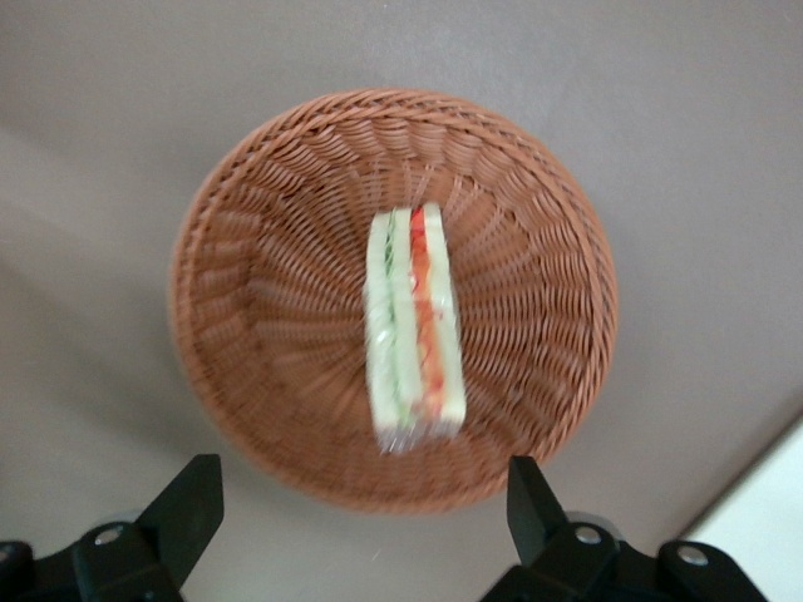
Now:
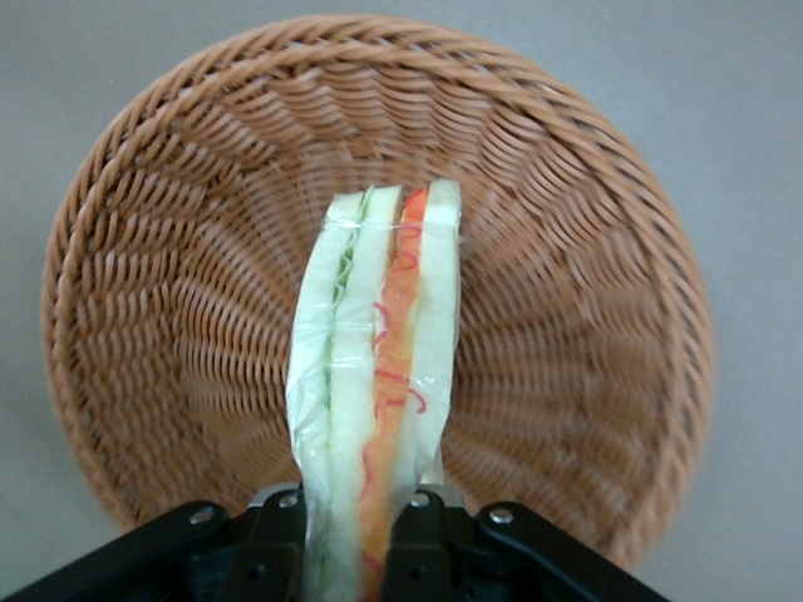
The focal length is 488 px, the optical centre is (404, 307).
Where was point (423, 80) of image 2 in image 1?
[402, 122]
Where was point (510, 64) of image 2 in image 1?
[455, 105]
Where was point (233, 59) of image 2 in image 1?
[279, 129]
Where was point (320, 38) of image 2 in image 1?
[333, 107]
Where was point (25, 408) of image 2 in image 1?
[143, 402]
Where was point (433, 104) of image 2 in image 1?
[409, 134]
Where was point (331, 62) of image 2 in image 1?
[342, 121]
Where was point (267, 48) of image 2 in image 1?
[300, 120]
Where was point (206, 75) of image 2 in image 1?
[262, 143]
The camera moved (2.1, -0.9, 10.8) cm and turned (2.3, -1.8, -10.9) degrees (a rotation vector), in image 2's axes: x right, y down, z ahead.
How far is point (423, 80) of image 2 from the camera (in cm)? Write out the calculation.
Match in image 1: (402, 122)
Lens distortion: small
With the camera's turn undone = (402, 122) rotated by (-2.3, 1.8, 10.9) degrees = (450, 148)
Shift in y = 148 - 80 = 68 px
Pixels from centre = 148 - 307 = -159 px
Depth = (focal length * move down - pixels from centre * move ahead) / shift = (488 * (-0.9) - (-159) * 10.8) / 68 = (-439.2 - (-1717.2)) / 68 = 1278 / 68 = 18.8 cm
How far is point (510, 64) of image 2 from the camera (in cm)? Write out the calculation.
Match in image 1: (455, 105)
Lens distortion: small
With the camera's turn undone = (455, 105) rotated by (-2.3, 1.8, 10.9) degrees = (505, 141)
Shift in y = 141 - 64 = 77 px
Pixels from centre = 141 - 307 = -166 px
Depth = (focal length * move down - pixels from centre * move ahead) / shift = (488 * (-0.9) - (-166) * 10.8) / 77 = (-439.2 - (-1792.8)) / 77 = 1353.6 / 77 = 17.6 cm
